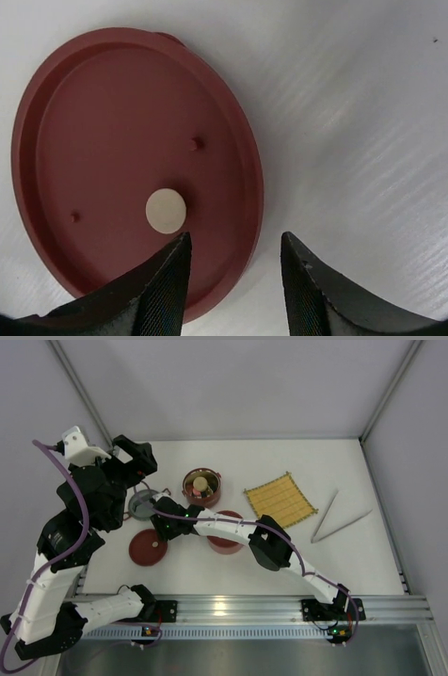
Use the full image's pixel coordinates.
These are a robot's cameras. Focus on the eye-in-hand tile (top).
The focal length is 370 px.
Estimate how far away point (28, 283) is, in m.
0.230
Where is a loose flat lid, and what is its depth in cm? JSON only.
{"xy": [130, 157], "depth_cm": 18.2}
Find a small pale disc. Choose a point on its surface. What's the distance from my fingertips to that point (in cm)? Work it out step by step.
Where the fingertips would meet: at (233, 238), depth ~ 14.9 cm
Small pale disc: at (165, 212), depth ~ 17.2 cm
Ahead = object depth - fingertip depth = 17.2 - 14.9 = 2.3 cm
Right of the fingertips ~ -3.2 cm
Down from the fingertips ~ -0.9 cm
Straight-line distance = sqrt(ahead**2 + right**2 + down**2) = sqrt(2.3**2 + (-3.2)**2 + (-0.9)**2) = 4.0 cm
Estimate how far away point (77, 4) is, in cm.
17.9
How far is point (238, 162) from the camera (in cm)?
15.8
